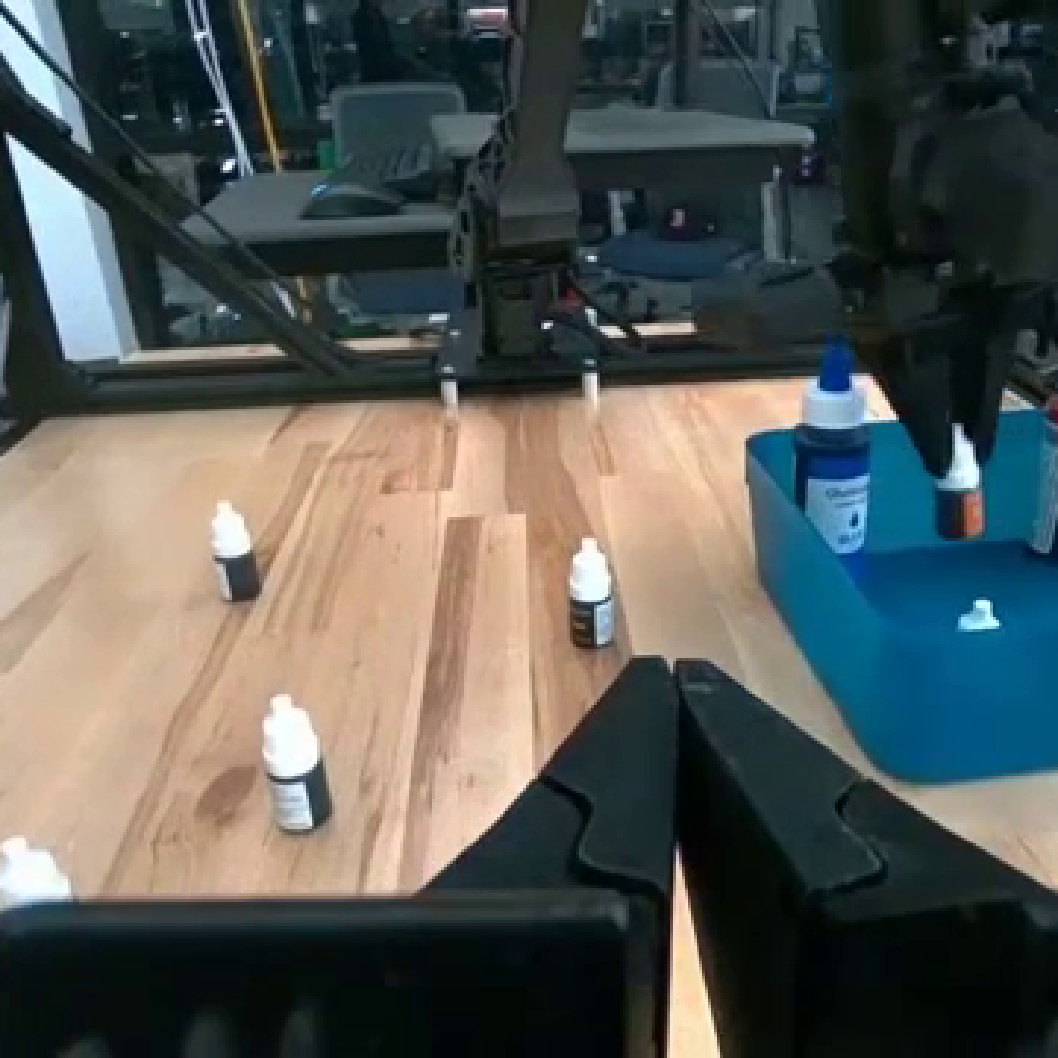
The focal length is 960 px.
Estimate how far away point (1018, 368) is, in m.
0.707
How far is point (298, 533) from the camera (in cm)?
53.3
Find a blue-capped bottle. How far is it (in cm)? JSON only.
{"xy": [830, 436], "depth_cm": 41.7}
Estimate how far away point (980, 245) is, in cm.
31.6
